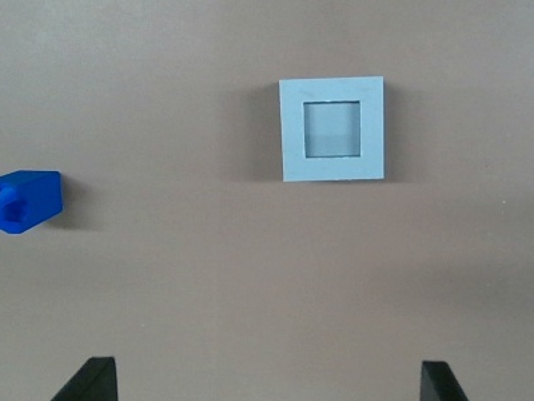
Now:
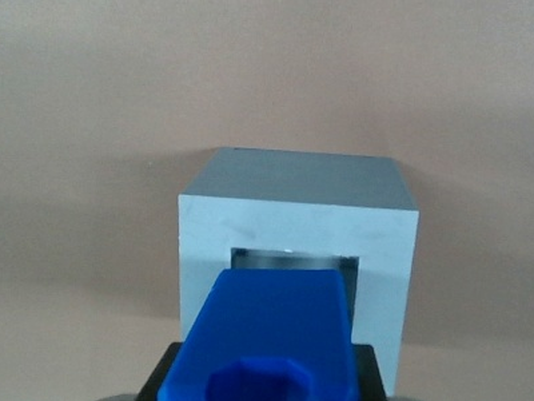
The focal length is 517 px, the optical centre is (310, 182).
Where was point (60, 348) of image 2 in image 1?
[202, 205]
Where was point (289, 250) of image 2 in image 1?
[325, 100]
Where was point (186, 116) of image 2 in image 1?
[265, 66]
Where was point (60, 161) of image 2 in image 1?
[202, 96]
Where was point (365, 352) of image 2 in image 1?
on the gripper
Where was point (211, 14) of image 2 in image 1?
[274, 14]
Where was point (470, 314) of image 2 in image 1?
[424, 161]
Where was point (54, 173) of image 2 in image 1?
[198, 103]
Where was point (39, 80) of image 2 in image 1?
[191, 55]
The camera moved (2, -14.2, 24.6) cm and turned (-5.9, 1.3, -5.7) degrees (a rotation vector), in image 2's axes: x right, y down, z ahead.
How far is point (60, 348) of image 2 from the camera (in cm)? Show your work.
In image 1: (202, 205)
Lens distortion: small
Corrected for the turn = (202, 205) rotated by (5.9, -1.3, 5.7) degrees = (190, 140)
Shift in y = 140 - 348 = -208 px
Pixels from centre = 140 - 182 = -42 px
Depth = (focal length * move down - pixels from centre * move ahead) / shift = (517 * (-14.2) - (-42) * 24.6) / (-208) = (-7341.4 - (-1033.2)) / (-208) = -6308.2 / (-208) = 30.3 cm
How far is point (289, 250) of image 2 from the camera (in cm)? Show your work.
In image 1: (325, 100)
Lens distortion: small
Corrected for the turn = (325, 100) rotated by (5.9, -1.3, 5.7) degrees = (324, 46)
Shift in y = 46 - 250 = -204 px
Pixels from centre = 46 - 182 = -136 px
Depth = (focal length * move down - pixels from centre * move ahead) / shift = (517 * (-14.2) - (-136) * 24.6) / (-204) = (-7341.4 - (-3345.6)) / (-204) = -3995.8 / (-204) = 19.6 cm
